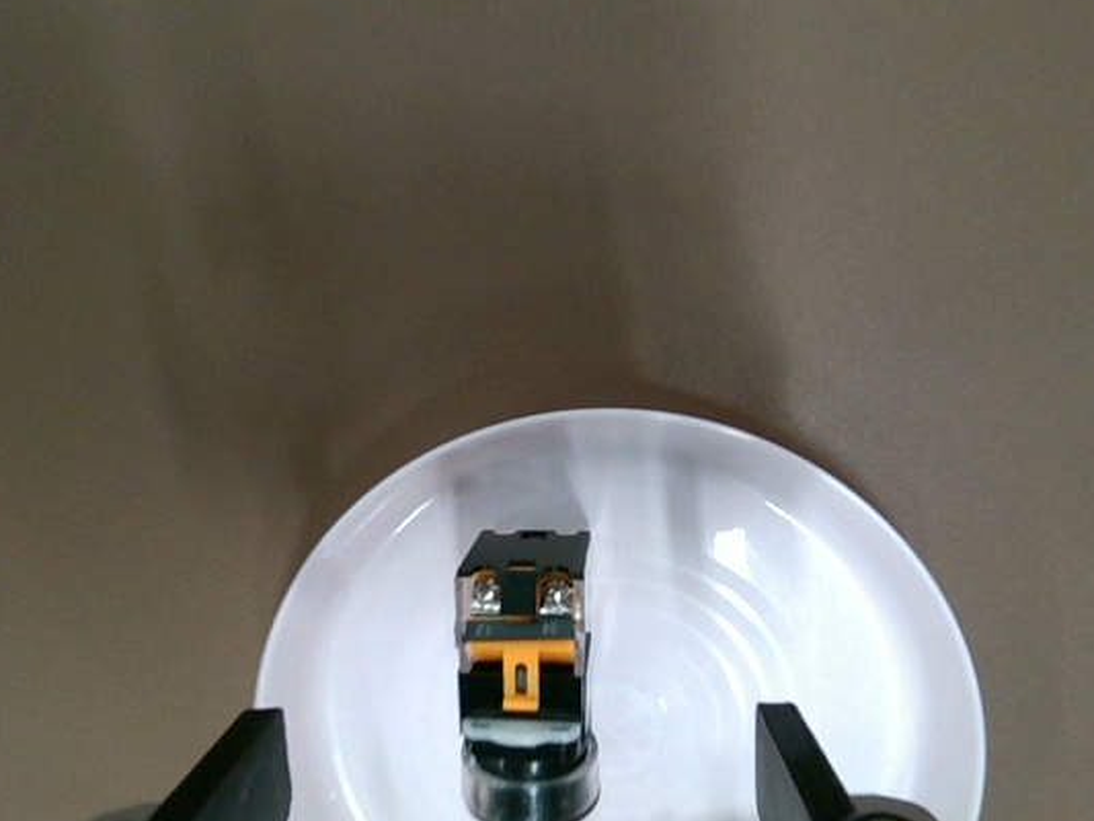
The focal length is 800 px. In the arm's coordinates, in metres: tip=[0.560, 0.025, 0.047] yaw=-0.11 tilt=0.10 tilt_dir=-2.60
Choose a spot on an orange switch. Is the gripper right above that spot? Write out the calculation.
Orange switch: pixel (526, 680)
Spot straight below the gripper: (530, 683)
Error right in the picture ~ -0.001 m
Error up in the picture ~ 0.001 m
Picture right, in the arm's axes = (cos(yaw), sin(yaw)) = (cos(-0.11), sin(-0.11)) = (0.994, -0.110)
Picture up, in the arm's axes = (-sin(yaw), cos(yaw)) = (0.110, 0.994)
Move = error right * picture right + error up * picture up = -0.001 * (0.994, -0.110) + 0.001 * (0.110, 0.994) = (-0.001, 0.001) m
New position = tip + move = (0.560, 0.025) + (-0.001, 0.001) = (0.559, 0.026) m
Length of the move = sqrt((-0.001)**2 + 0.001**2) = 0.001 m
Lined up (within 0.02 m)? 0.001 < 0.02, so yes
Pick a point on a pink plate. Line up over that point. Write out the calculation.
Pink plate: pixel (793, 573)
Spot straight below the gripper: (530, 683)
Error right in the picture ~ 0.064 m
Error up in the picture ~ 0.016 m
Picture right, in the arm's axes = (cos(yaw), sin(yaw)) = (cos(-0.11), sin(-0.11)) = (0.994, -0.110)
Picture up, in the arm's axes = (-sin(yaw), cos(yaw)) = (0.110, 0.994)
Move = error right * picture right + error up * picture up = 0.064 * (0.994, -0.110) + 0.016 * (0.110, 0.994) = (0.065, 0.009) m
New position = tip + move = (0.560, 0.025) + (0.065, 0.009) = (0.625, 0.034) m
Length of the move = sqrt(0.065**2 + 0.009**2) = 0.066 m
Lined up to begin with (within 0.02 m)? 0.066 >= 0.02, so no
